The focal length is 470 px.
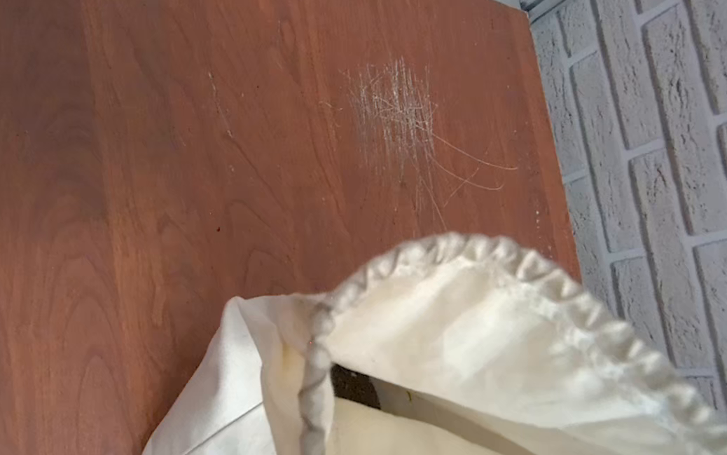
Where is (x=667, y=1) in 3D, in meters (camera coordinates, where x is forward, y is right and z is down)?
(0.666, 0.357, -0.249)

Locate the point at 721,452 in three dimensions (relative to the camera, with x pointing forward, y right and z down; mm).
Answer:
(116, 80, 49)

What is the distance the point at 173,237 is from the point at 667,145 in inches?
23.96

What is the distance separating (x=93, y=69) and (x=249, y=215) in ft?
0.489

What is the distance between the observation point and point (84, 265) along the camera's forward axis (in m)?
0.289

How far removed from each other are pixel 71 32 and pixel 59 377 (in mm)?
225

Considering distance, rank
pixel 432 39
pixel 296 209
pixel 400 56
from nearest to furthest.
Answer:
pixel 296 209, pixel 400 56, pixel 432 39

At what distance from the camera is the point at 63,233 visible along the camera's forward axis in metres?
0.286

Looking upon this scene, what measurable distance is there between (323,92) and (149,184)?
19.3 cm

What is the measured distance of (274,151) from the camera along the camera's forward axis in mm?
409

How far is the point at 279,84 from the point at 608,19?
50.4cm

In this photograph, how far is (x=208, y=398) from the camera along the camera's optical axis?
22.3 cm

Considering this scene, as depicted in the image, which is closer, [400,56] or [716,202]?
[400,56]

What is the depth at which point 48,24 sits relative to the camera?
1.029 ft

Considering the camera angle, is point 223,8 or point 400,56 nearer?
point 223,8

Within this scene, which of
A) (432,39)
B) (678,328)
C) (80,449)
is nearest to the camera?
(80,449)

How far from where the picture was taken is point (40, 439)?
249 millimetres

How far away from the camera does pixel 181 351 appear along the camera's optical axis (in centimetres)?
31.6

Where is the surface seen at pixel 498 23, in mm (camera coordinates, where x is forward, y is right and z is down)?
(677, 166, -242)

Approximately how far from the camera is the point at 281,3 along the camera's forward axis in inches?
17.81

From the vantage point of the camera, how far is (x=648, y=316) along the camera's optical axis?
0.666 meters

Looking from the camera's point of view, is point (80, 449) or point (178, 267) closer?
point (80, 449)

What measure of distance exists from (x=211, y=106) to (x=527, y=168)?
42.1cm
